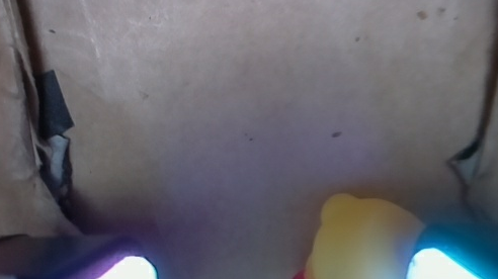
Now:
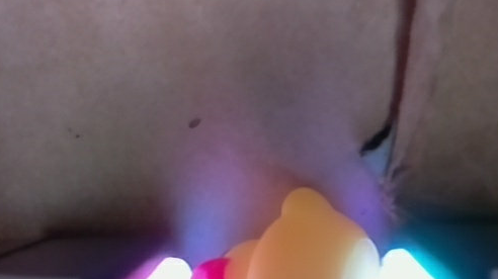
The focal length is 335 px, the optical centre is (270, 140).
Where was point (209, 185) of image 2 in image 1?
[340, 180]
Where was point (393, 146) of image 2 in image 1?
[480, 157]
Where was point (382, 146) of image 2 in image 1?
[472, 156]
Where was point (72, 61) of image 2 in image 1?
[257, 86]
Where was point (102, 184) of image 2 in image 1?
[263, 175]
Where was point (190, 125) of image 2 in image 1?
[333, 136]
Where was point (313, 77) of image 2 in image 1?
[423, 106]
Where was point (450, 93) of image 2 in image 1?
out of view
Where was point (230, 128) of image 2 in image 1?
[361, 140]
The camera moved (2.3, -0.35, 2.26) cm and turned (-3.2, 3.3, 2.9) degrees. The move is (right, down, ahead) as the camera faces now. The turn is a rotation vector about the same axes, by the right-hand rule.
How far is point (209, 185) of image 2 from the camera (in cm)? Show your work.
Same point in image 1: (340, 180)
Lens distortion: small
Corrected for the turn = (340, 180) rotated by (3.2, -3.3, -2.9) degrees = (321, 158)
Disparity in x = 321 − 209 = 112 px
Pixels from centre = 321 − 270 = 51 px
Depth = (focal length × move right − pixels from centre × move ahead) / disparity = (335 × 2.3 − 51 × 2.26) / 112 = (770.5 − 115.26) / 112 = 655.24 / 112 = 5.9 cm
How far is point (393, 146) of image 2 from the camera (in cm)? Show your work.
Same point in image 1: (480, 157)
Lens distortion: too large to triangulate
Depth by eye ≈ 5.7 cm
